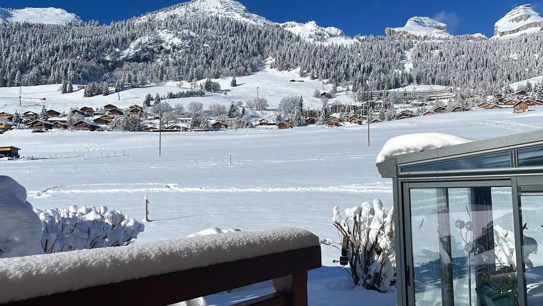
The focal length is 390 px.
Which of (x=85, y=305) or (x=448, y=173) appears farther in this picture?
(x=448, y=173)

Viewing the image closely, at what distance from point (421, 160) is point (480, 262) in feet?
3.04

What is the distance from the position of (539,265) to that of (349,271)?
154 inches

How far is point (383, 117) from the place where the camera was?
208 feet

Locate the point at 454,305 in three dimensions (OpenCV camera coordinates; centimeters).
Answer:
(158, 131, 330)

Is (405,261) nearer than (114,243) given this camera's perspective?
Yes

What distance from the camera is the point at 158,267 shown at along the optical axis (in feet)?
2.48

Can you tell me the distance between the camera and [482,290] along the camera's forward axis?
3011 mm

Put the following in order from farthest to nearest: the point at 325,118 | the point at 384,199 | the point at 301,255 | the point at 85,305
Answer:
1. the point at 325,118
2. the point at 384,199
3. the point at 301,255
4. the point at 85,305

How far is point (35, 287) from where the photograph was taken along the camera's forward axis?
0.63m

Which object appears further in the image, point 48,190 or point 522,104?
point 522,104

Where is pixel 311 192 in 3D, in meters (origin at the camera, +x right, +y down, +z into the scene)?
(1.66, 1.63, 16.34)

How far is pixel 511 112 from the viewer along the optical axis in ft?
169

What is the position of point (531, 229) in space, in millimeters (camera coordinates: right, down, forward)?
(1717, 504, 2513)

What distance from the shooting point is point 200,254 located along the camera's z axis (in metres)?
0.82

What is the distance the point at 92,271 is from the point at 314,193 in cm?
1556

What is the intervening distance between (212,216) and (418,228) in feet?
30.9

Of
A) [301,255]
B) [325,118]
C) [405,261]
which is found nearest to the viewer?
[301,255]

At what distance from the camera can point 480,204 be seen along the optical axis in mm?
2933

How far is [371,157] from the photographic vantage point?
1000 inches

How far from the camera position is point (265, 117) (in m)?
79.7

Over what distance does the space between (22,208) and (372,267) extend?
4.25 m

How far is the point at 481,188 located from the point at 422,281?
1.01 meters
